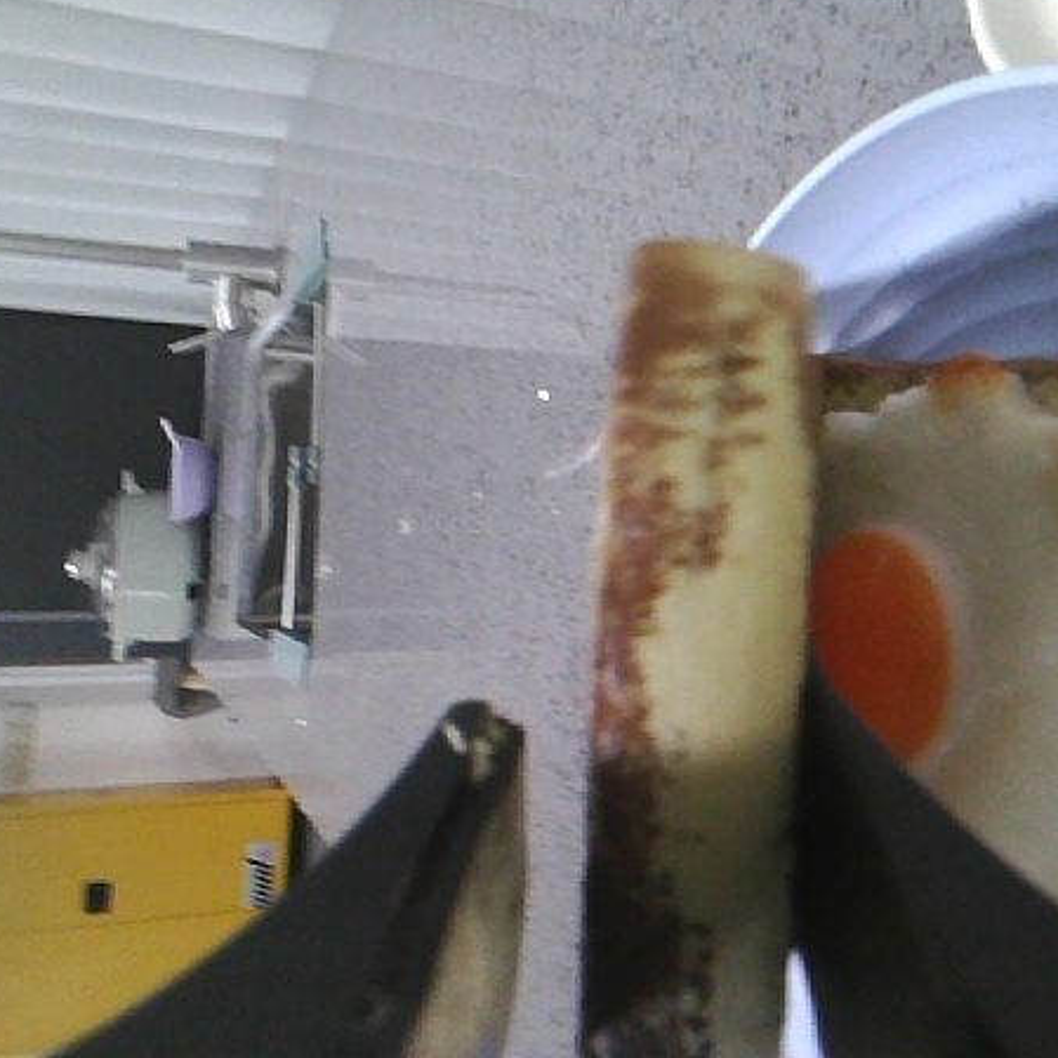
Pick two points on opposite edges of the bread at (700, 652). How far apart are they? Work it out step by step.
Real size ~ 1.8 cm
Edges: (597, 647), (802, 658)
Size in the image = sqrt((802 - 597)**2 + (658 - 647)**2) = 205 px
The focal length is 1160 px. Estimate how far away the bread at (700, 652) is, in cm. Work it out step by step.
Distance from the camera = focal length * real size / size in the image = 1160 * 1.8 / 205 = 10.2 cm
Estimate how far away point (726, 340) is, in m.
0.102
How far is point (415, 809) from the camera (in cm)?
9.0
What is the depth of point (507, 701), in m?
0.457
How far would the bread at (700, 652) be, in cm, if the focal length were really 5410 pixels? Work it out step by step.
Distance from the camera = focal length * real size / size in the image = 5410 * 1.8 / 205 = 47.5 cm
